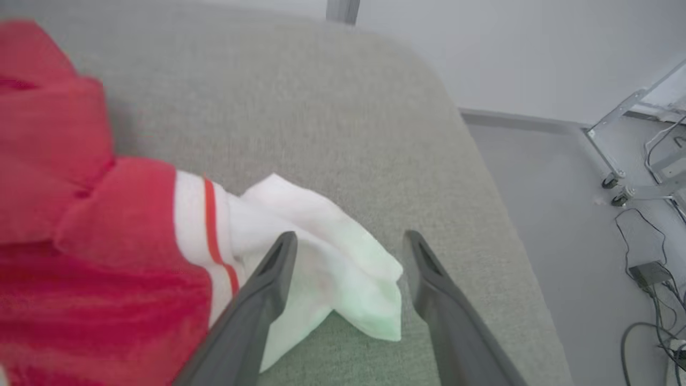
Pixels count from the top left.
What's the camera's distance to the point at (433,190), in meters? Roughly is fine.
Somewhere near 0.21m.
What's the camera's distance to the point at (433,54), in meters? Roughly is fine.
Somewhere near 0.61m.
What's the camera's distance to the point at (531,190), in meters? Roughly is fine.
Somewhere near 0.84m.
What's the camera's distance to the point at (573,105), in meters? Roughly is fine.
Somewhere near 0.85m.
